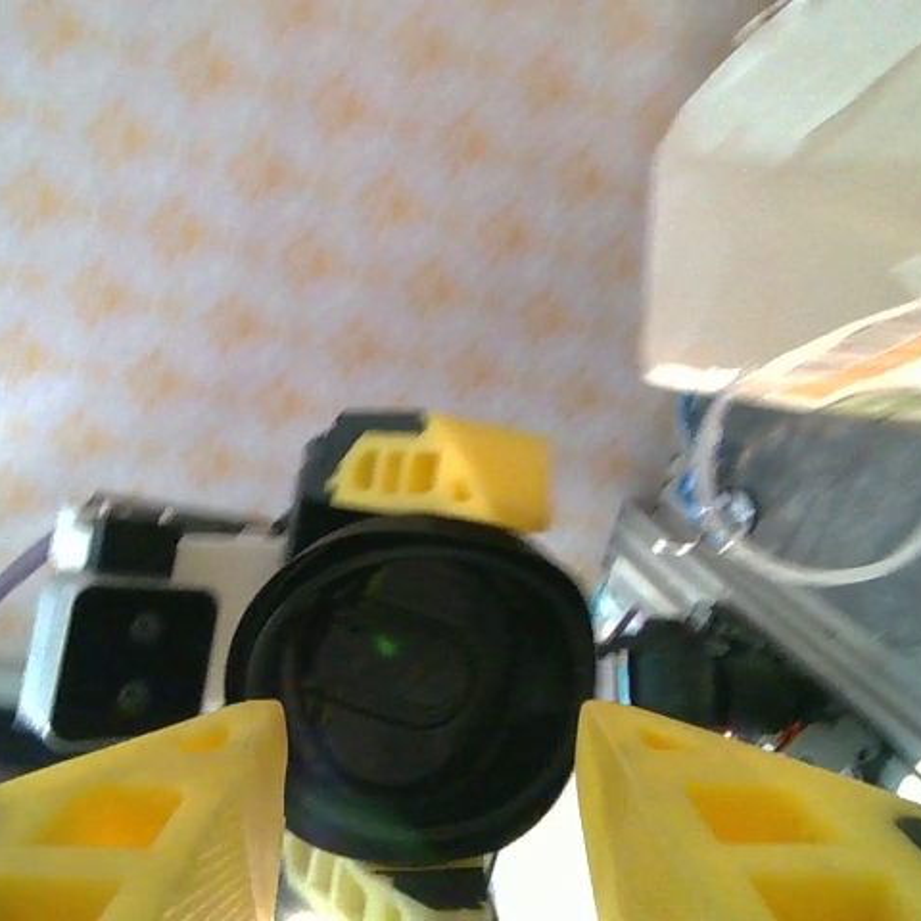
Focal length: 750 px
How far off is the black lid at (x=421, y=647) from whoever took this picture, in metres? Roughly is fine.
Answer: I'd estimate 0.17 m.
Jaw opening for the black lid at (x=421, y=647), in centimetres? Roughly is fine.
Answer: About 8 cm across.
